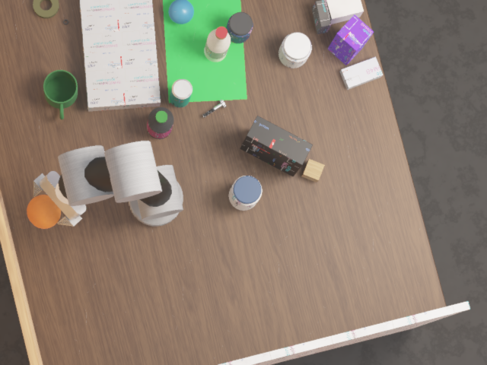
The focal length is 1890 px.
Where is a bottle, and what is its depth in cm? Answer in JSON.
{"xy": [217, 44], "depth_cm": 481.7}
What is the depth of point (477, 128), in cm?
564.8
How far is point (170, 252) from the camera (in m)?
4.905
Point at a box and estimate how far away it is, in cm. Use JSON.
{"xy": [350, 39], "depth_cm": 482.1}
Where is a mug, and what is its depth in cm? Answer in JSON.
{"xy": [60, 90], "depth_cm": 493.5}
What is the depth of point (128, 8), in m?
4.924
